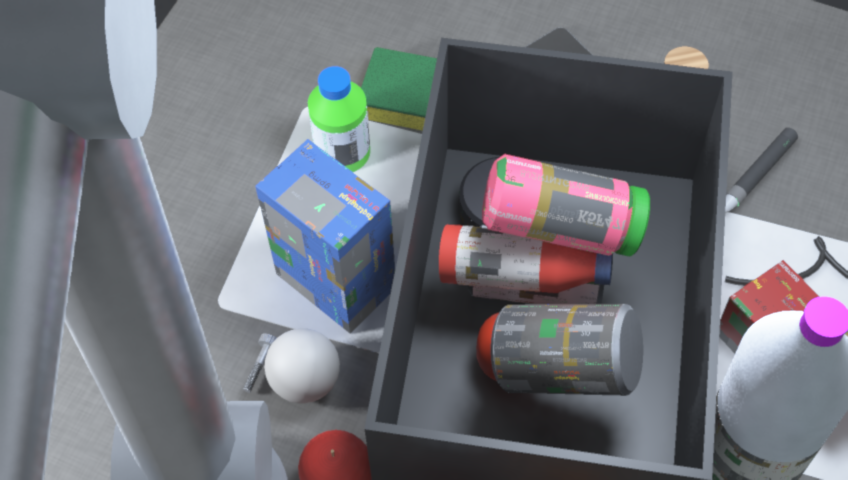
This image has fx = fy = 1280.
1. distance the box at (329, 234) and the point at (314, 356)
Tell me briefly.
Estimated: 11.9 cm.
2. From the camera's point of view, how much farther is the point at (664, 187) than the bottle at (782, 394)? Answer in a sentence.
The point at (664, 187) is 37.7 cm farther back.
3. How far from the camera would you say the box at (329, 234) is? Tell me briefly.
Roughly 106.6 cm from the viewpoint.
4. what depth is the can at (568, 349) at
Tell me briefly.
About 102.3 cm.
5. Along the camera's viewing axis, how much farther is the point at (158, 155) than the point at (314, 356)? Answer in a sentence.
It's 18.5 cm farther away.
6. For this image, determine the depth of the point at (459, 324). Answer in a sentence.
I'd say 119.5 cm.
